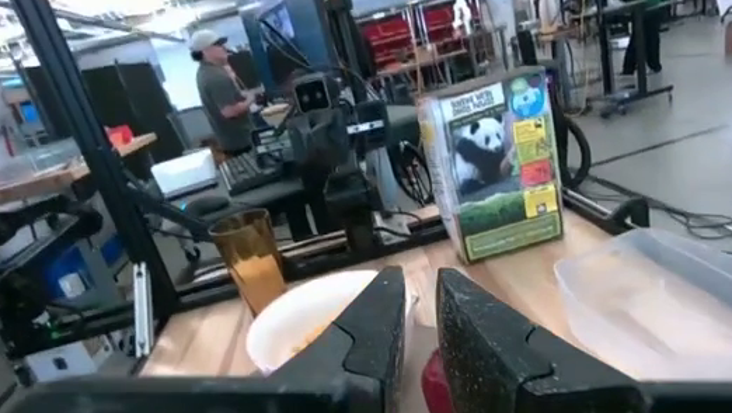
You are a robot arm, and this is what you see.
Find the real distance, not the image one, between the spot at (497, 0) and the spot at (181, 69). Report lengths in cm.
364.5 cm
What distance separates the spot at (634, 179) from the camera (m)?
3.123 m
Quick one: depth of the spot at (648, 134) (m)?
3.883 m
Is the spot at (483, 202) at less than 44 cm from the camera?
no
